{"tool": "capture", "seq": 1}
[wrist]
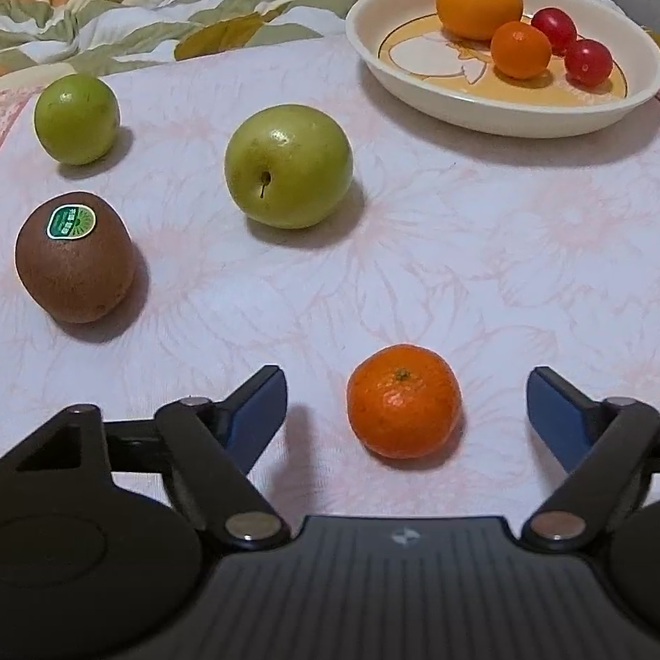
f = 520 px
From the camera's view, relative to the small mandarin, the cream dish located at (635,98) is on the right.
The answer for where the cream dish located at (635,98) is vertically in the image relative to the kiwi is up.
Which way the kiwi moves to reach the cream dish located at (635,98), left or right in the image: right.
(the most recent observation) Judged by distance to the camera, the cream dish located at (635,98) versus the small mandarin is farther.
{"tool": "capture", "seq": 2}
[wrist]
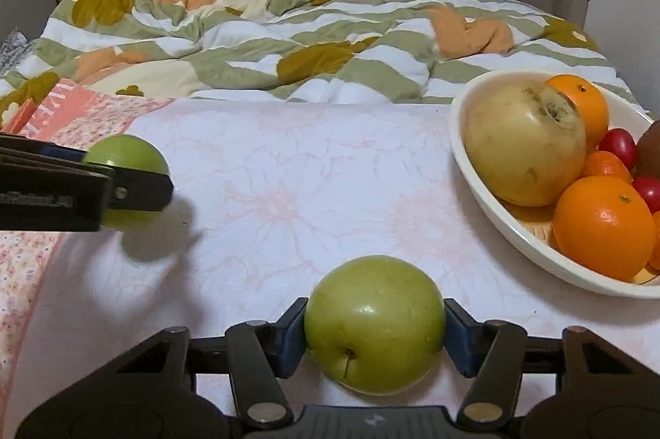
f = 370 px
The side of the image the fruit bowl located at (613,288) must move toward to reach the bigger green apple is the left.
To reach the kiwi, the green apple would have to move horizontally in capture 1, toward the left.
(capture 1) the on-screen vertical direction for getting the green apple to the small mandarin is down
